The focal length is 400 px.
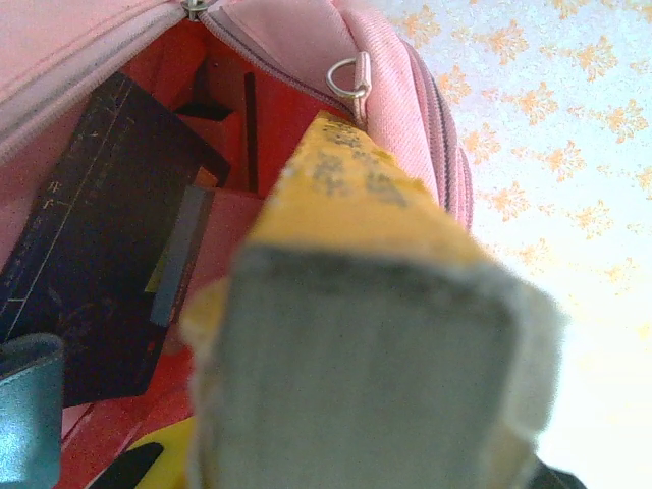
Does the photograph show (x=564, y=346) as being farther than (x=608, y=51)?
Yes

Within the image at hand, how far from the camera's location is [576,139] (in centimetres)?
56.0

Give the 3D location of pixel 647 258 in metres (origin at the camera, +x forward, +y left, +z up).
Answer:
(0.569, -0.468, -0.018)

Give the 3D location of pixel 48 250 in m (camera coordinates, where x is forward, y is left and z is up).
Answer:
(0.223, 0.153, -0.003)

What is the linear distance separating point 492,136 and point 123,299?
52.1cm

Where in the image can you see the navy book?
[92,245]

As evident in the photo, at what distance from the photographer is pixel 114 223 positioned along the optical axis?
259 mm

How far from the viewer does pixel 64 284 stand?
0.772ft

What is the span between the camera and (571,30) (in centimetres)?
54.3

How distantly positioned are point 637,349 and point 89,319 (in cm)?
70.8

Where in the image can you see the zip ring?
(349, 73)

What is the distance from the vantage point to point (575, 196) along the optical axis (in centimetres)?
57.0

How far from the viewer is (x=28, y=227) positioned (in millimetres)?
212

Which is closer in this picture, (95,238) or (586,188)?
(95,238)

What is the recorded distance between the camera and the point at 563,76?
551 millimetres

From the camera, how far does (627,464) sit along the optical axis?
1.987ft

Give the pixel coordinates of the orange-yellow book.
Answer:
(377, 306)

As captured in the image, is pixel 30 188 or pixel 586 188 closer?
pixel 30 188

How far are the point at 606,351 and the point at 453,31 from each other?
0.520m

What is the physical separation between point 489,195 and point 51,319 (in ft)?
1.795
